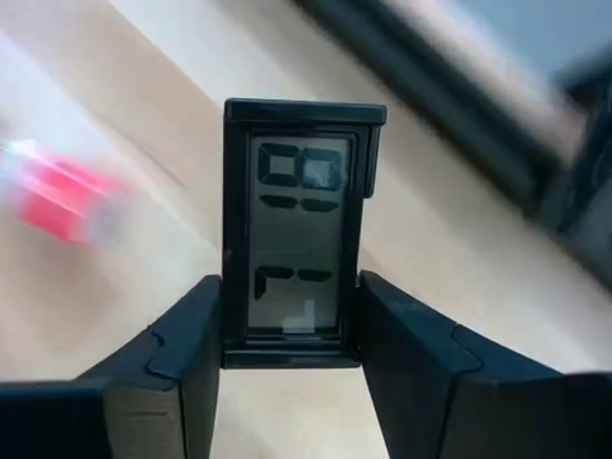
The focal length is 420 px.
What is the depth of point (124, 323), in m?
0.190
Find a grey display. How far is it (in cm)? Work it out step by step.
Position in the image: (300, 230)
Endpoints: (295, 367), (305, 101)
Apparent span = sqrt((305 - 295)^2 + (367 - 101)^2) = 266 px
Physical span: about 6.1 cm
Depth = focal length * physical span / apparent span = 420 * 6.1 / 266 = 9.6 cm
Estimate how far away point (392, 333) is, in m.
0.079
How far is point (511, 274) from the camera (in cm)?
17.1
